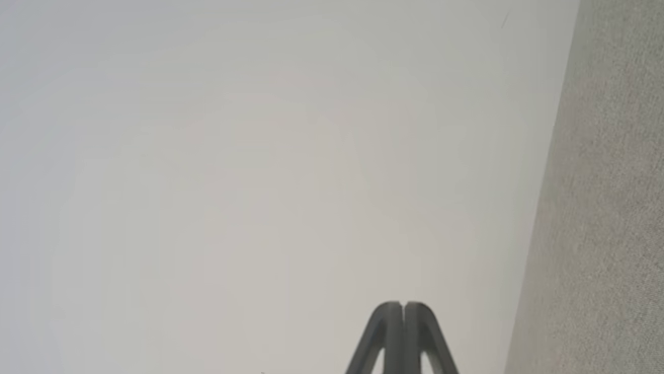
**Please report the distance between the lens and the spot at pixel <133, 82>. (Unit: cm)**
53.3 cm

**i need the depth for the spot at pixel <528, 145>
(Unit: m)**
0.540 m

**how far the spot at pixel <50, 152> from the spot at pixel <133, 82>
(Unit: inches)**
4.7 in

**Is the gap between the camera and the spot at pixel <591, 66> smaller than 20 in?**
yes

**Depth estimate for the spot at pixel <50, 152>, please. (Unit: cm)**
55.6 cm

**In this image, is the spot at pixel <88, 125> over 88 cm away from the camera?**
no

